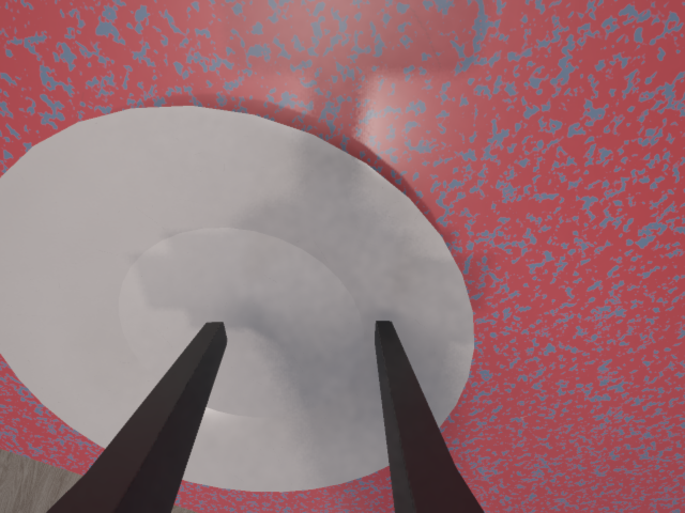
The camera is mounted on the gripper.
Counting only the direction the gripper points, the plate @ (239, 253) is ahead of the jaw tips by 0.017 meters.
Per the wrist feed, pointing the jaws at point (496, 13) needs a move up.
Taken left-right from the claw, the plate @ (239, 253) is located 0.020 meters to the left.
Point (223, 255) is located 0.035 meters from the end effector's fingertips.
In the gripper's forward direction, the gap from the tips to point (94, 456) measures 0.023 meters.
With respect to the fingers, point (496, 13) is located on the right.
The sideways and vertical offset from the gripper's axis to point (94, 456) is 0.116 meters to the left and 0.106 meters down.
